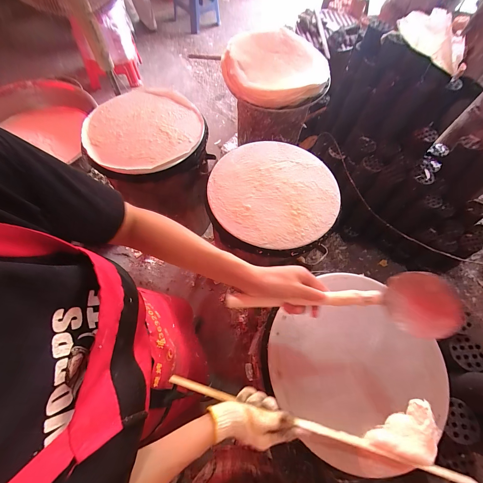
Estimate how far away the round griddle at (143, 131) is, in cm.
82.6
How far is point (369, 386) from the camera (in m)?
0.502
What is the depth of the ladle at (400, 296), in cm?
38.5
